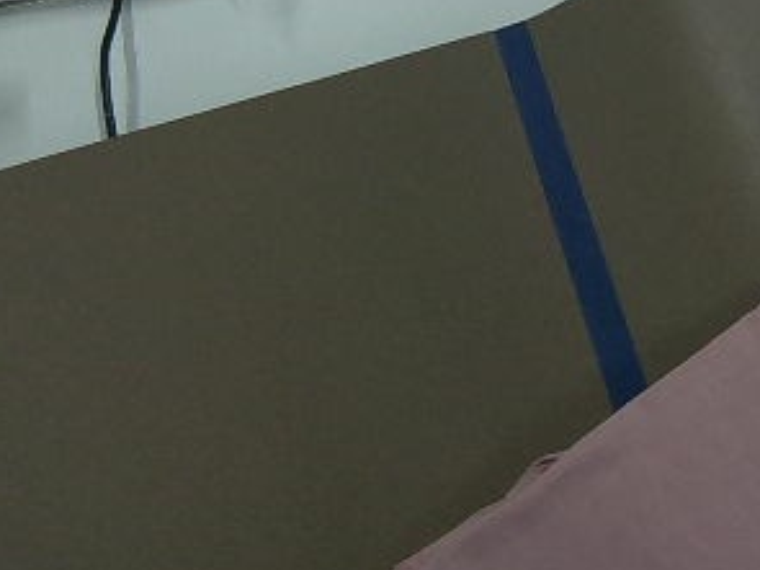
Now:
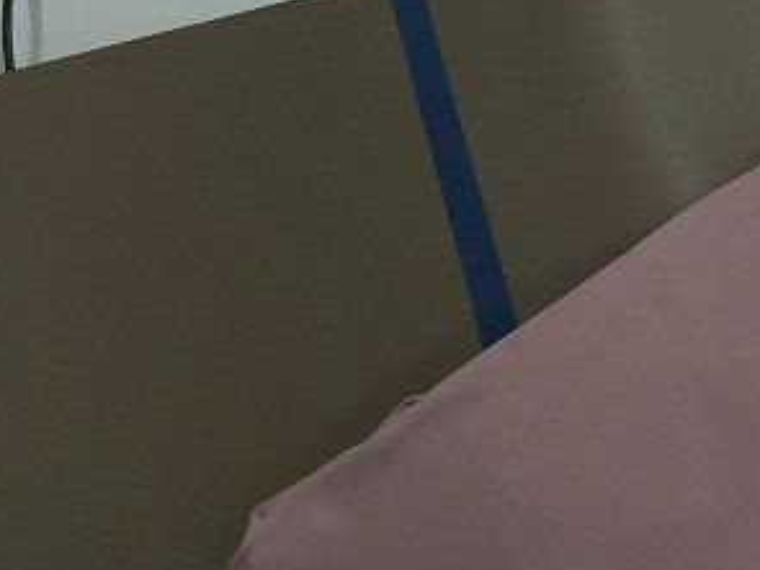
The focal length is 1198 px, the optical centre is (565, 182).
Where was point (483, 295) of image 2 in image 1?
[609, 353]
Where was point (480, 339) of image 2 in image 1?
[610, 398]
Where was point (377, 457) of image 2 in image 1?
[514, 517]
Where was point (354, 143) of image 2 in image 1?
[472, 199]
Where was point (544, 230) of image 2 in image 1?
[667, 285]
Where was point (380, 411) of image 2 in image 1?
[513, 470]
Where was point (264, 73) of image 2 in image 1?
[379, 130]
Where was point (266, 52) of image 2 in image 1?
[381, 109]
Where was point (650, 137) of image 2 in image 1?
out of view
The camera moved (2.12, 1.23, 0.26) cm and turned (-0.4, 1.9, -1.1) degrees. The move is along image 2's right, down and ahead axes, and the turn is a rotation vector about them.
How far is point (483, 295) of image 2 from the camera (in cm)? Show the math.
Match in image 1: (609, 353)
Lens distortion: small
Corrected for the turn = (609, 353) rotated by (0.4, -1.9, 1.1) degrees = (566, 345)
Parallax in x = 566 − 483 = 83 px
Pixels from centre = 566 − 565 = 1 px
Depth = (focal length × move right − pixels from centre × move ahead) ÷ parallax = (1198 × 2.12 − 1 × 0.26) ÷ 83 = (2539.76 − 0.26) ÷ 83 = 2539.5 ÷ 83 = 30.6 cm
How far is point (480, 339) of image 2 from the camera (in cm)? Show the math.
Match in image 1: (610, 398)
Lens distortion: small
Corrected for the turn = (610, 398) rotated by (0.4, -1.9, 1.1) degrees = (566, 390)
Parallax in x = 566 − 480 = 86 px
Pixels from centre = 566 − 565 = 1 px
Depth = (focal length × move right − pixels from centre × move ahead) ÷ parallax = (1198 × 2.12 − 1 × 0.26) ÷ 86 = (2539.76 − 0.26) ÷ 86 = 2539.5 ÷ 86 = 29.5 cm
